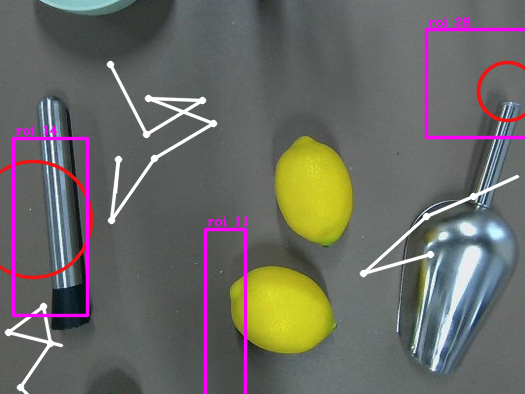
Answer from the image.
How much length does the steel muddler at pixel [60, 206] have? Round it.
8 in
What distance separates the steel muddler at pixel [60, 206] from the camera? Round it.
16 in
